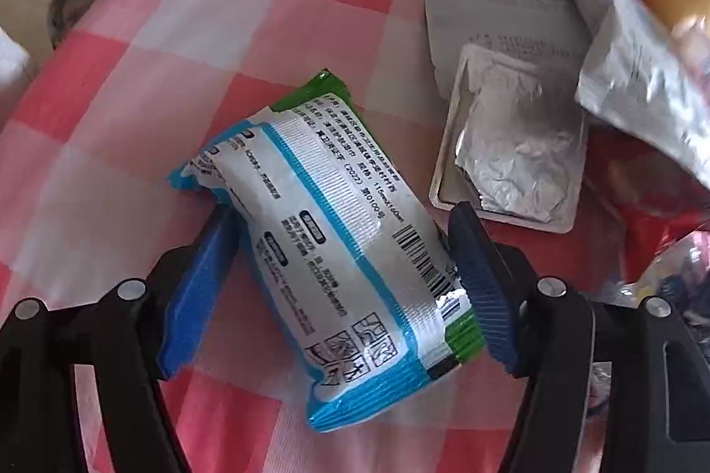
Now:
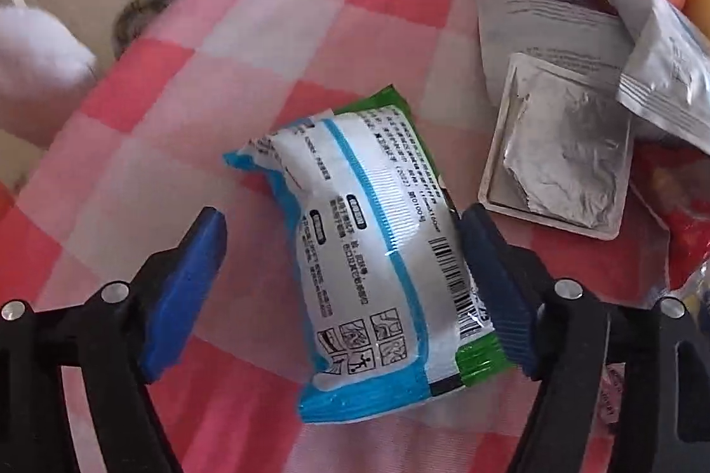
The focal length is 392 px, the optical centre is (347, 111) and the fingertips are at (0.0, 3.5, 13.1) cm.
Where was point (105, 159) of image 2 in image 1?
[45, 170]
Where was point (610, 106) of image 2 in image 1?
[564, 99]
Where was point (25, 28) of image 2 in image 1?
out of view
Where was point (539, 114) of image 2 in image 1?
[491, 108]
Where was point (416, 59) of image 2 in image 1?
[360, 47]
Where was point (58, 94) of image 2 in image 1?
out of view
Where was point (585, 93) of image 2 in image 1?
[539, 85]
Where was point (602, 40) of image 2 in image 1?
[553, 26]
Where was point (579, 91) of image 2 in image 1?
[532, 83]
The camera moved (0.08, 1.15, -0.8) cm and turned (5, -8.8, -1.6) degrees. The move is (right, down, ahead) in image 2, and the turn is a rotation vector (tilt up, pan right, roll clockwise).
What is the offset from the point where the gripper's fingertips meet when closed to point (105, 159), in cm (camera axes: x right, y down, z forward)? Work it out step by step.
Same point in image 1: (45, 170)
Lens distortion: too large to triangulate
Depth by eye ≈ 14.8 cm
Right of the camera ≈ -10.6 cm
Down from the camera ≈ 2.1 cm
Offset = (right, down, depth) − fingertips = (-10.6, 2.1, 14.8) − (0.0, 3.5, 13.1) = (-10.6, -1.4, 1.7) cm
Is that point where the fingertips would close? no
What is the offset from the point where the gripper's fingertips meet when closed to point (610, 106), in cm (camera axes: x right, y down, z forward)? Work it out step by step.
Same point in image 1: (564, 99)
Lens distortion: too large to triangulate
Depth by eye ≈ 13.6 cm
Right of the camera ≈ 10.9 cm
Down from the camera ≈ -0.2 cm
Offset = (right, down, depth) − fingertips = (10.9, -0.2, 13.6) − (0.0, 3.5, 13.1) = (10.9, -3.7, 0.5) cm
Is that point where the fingertips would close? no
